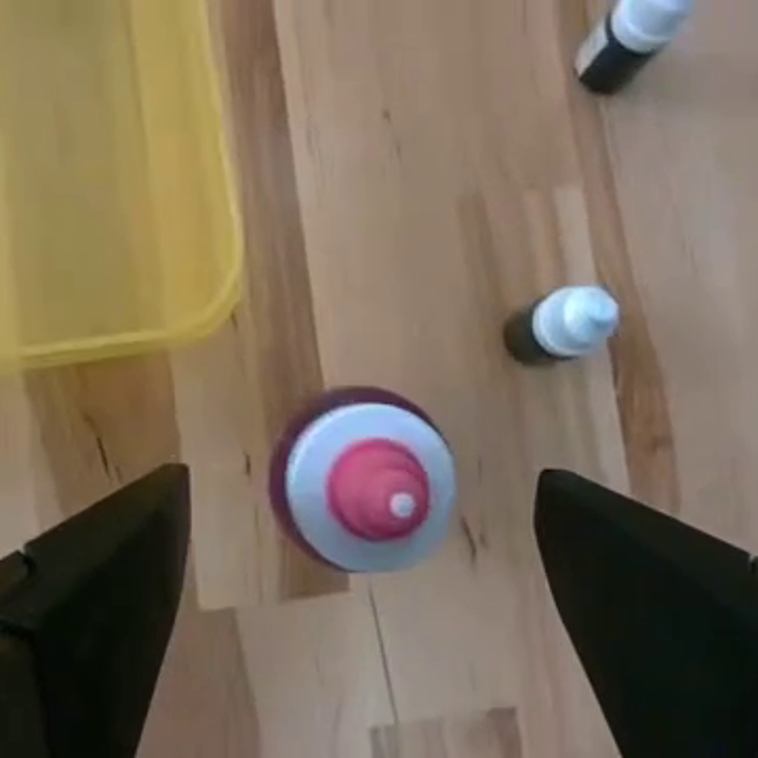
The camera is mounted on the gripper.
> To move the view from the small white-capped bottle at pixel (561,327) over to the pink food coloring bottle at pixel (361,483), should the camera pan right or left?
Left
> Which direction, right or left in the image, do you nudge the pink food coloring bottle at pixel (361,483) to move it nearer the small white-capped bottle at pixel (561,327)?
Right
